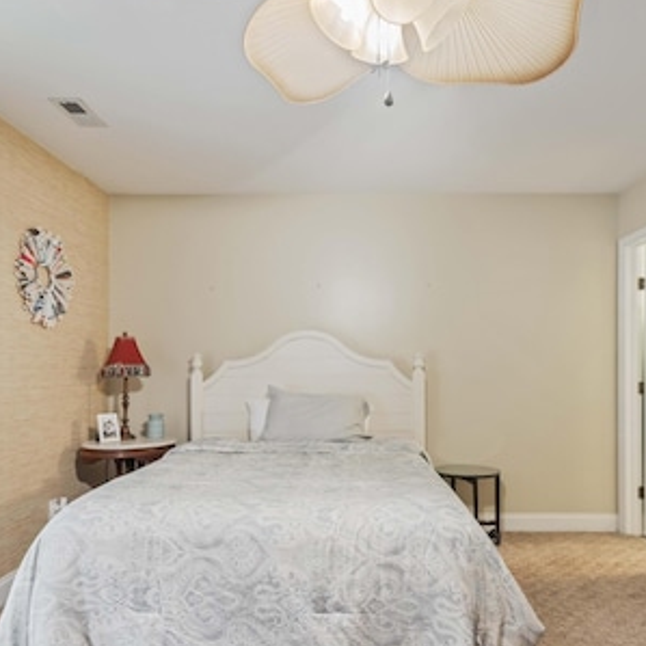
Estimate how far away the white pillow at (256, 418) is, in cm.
412.5
